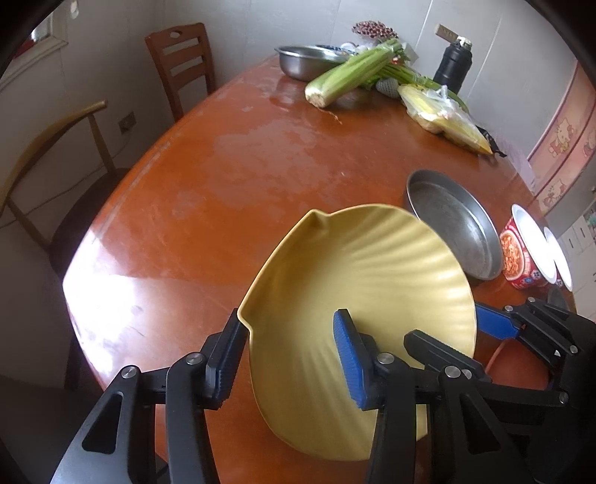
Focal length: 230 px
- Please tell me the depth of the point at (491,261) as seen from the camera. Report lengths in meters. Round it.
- 0.18 meters
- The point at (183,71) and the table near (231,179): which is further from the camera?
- The point at (183,71)
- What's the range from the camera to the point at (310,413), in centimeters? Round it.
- 10 centimeters
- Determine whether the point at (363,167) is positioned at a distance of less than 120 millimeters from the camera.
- No
